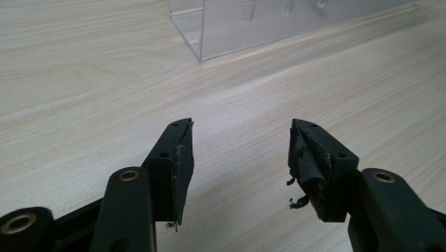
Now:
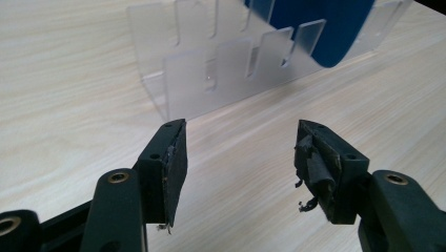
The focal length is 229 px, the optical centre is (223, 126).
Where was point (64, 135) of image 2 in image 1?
[95, 61]
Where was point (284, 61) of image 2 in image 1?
[321, 1]
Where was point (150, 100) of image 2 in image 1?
[180, 35]
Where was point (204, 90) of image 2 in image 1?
[239, 21]
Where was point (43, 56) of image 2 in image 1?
out of view
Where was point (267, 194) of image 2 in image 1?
hidden
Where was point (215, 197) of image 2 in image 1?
[247, 127]
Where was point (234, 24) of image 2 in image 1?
out of view
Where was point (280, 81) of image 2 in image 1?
[314, 25]
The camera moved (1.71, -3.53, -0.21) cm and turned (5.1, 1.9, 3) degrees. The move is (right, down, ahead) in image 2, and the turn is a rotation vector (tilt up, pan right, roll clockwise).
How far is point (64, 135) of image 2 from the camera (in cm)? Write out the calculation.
Same point in image 1: (95, 61)
Lens distortion: small
Corrected for the turn = (95, 61) rotated by (-5.1, -1.9, -3) degrees = (85, 88)
Disparity in y = 88 - 135 = -47 px
Pixels from centre = 88 - 126 = -38 px
Depth = (focal length * move down - pixels from centre * move ahead) / disparity = (229 * (-3.53) - (-38) * (-0.21)) / (-47) = (-808.37 - 7.98) / (-47) = -816.35 / (-47) = 17.4 cm
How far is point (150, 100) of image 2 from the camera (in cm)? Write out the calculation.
Same point in image 1: (180, 35)
Lens distortion: small
Corrected for the turn = (180, 35) rotated by (-5.1, -1.9, -3) degrees = (169, 60)
Disparity in y = 60 - 100 = -40 px
Pixels from centre = 60 - 126 = -66 px
Depth = (focal length * move down - pixels from centre * move ahead) / disparity = (229 * (-3.53) - (-66) * (-0.21)) / (-40) = (-808.37 - 13.86) / (-40) = -822.23 / (-40) = 20.6 cm
